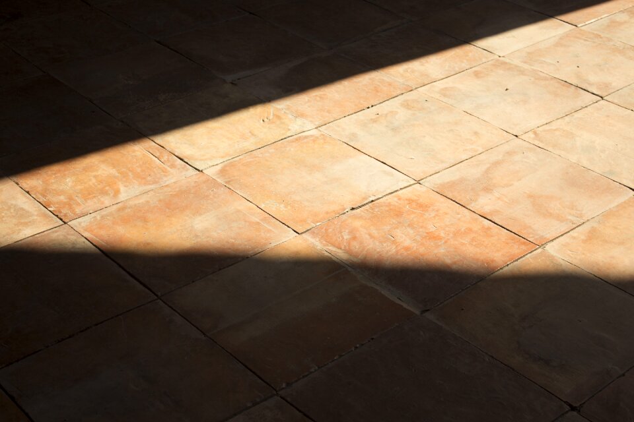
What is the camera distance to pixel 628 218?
479 cm

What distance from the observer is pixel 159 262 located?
437 centimetres

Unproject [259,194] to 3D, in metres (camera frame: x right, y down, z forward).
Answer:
(-0.34, -0.09, 4.89)

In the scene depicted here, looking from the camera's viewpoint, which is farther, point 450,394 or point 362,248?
point 362,248

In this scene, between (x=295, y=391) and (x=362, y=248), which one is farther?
(x=362, y=248)

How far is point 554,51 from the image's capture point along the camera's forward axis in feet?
21.8

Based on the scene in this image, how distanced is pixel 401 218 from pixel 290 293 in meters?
0.90

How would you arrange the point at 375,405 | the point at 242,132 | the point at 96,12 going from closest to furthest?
the point at 375,405, the point at 242,132, the point at 96,12

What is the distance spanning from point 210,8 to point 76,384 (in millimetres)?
4334

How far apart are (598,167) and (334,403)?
8.55ft

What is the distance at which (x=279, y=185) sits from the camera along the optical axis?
196 inches

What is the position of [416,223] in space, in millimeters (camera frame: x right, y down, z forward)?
(556, 68, 4699)

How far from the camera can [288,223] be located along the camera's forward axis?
4668 mm

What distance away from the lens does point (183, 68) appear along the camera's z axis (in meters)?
6.27

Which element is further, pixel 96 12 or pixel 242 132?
pixel 96 12

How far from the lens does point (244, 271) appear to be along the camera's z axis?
4.32 metres

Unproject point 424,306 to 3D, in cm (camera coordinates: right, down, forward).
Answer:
(53, 47, 414)

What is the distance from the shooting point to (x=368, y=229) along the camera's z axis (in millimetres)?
4633

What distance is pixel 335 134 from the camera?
18.1ft

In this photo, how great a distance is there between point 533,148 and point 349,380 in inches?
94.8

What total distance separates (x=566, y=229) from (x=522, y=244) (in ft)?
1.04

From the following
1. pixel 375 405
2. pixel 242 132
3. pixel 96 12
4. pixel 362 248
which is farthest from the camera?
pixel 96 12

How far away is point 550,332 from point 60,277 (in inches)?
96.0
